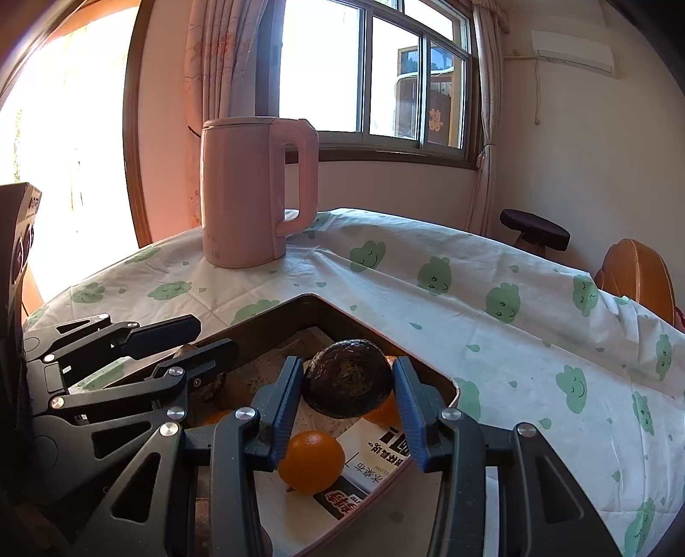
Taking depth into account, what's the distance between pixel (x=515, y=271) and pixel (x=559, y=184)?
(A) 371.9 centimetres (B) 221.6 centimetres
B
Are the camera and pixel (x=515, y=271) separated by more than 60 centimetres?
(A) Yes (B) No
B
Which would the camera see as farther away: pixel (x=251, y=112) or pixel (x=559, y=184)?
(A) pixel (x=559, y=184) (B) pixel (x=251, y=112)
A
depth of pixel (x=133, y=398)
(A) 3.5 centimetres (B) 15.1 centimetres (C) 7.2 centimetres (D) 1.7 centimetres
C
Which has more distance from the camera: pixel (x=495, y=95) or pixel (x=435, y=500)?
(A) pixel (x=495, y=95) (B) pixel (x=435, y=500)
A
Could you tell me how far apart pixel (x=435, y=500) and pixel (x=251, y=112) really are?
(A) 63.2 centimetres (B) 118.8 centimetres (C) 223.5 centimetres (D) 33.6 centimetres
B
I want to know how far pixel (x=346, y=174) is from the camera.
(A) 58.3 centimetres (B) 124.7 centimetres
B
